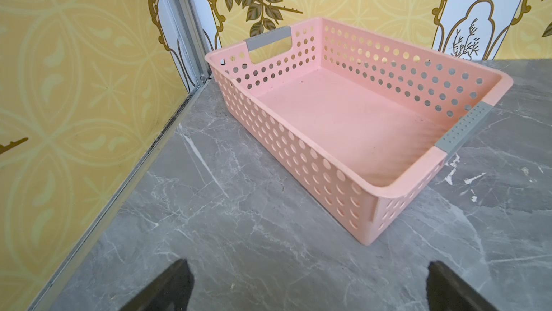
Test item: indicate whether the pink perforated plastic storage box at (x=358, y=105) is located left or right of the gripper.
Right
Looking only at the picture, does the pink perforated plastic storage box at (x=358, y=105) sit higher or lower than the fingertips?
Higher
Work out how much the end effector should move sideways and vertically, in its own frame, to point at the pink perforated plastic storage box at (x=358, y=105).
Right by 82 mm; down by 36 mm
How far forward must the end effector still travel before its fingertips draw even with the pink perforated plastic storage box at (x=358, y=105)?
280 mm
